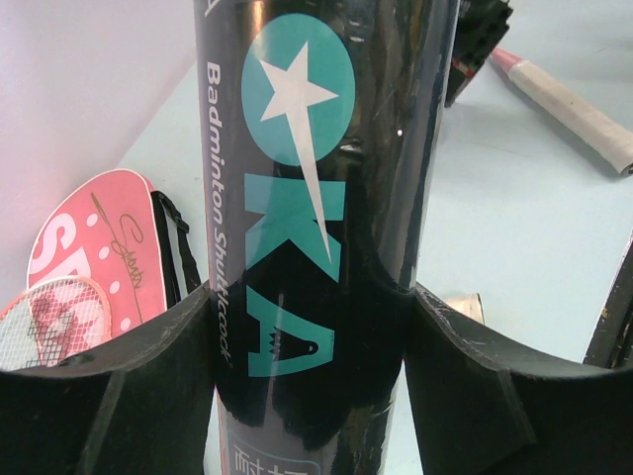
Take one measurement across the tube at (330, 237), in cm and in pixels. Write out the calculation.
Real size: about 5.8 cm
Edge pixels: (208, 237), (418, 237)
Size in pixels = 418 - 208 = 210 px
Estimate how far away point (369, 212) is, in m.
0.091
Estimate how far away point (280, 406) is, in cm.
11.0
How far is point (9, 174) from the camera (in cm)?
55.6
